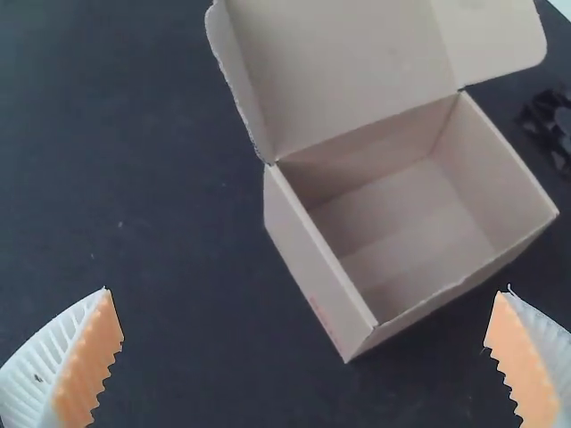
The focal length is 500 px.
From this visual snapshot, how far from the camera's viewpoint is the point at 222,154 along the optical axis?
0.418 metres

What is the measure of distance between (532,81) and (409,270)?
32.0 cm

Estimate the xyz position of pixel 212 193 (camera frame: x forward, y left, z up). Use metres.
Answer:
(0.399, 0.078, 0.024)

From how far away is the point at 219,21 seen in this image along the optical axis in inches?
9.05

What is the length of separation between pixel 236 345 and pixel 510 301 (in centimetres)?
25.7

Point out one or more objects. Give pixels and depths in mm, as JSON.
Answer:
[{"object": "fan", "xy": [548, 125], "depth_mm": 475}]

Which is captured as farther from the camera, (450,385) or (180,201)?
(180,201)

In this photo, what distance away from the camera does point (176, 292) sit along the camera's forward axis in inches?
13.97

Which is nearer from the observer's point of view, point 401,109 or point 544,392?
point 544,392

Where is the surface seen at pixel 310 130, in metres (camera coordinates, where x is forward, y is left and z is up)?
(0.313, -0.002, 0.059)

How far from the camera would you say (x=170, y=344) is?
0.336 metres

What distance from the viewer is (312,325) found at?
14.00 inches

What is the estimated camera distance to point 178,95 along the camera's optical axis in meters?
0.445

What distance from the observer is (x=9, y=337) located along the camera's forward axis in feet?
1.035

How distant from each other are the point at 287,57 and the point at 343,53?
0.137 ft

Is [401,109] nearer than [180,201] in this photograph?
Yes

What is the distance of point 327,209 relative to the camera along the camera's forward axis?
1.305 ft

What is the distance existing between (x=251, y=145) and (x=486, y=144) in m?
0.201
